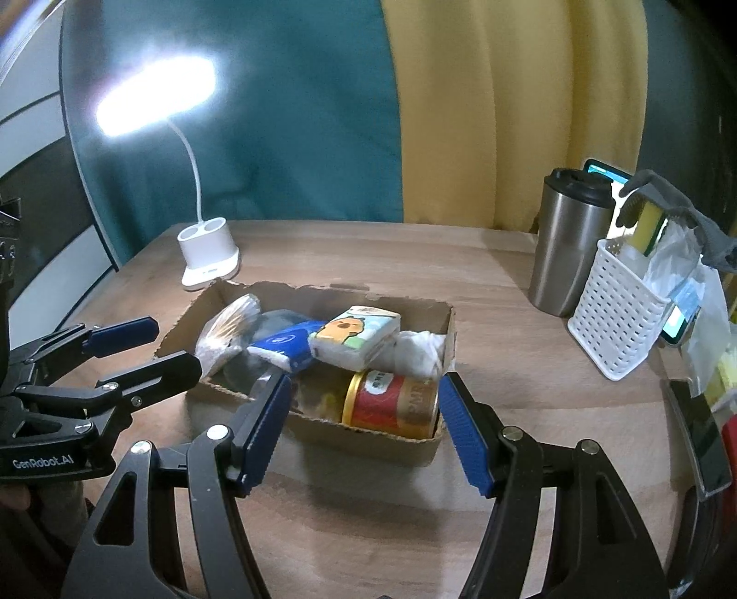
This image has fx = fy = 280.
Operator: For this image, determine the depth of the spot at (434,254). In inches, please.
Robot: 16.4 inches
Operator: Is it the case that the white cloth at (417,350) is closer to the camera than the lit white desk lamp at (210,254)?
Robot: yes
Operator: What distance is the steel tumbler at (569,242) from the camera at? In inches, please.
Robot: 9.1 inches
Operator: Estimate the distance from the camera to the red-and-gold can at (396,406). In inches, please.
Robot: 6.8 inches
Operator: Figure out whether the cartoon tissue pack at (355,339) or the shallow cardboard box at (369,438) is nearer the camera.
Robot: the shallow cardboard box
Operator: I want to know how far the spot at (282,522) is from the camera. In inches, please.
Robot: 6.3 inches
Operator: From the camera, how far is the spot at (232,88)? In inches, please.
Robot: 13.7 inches
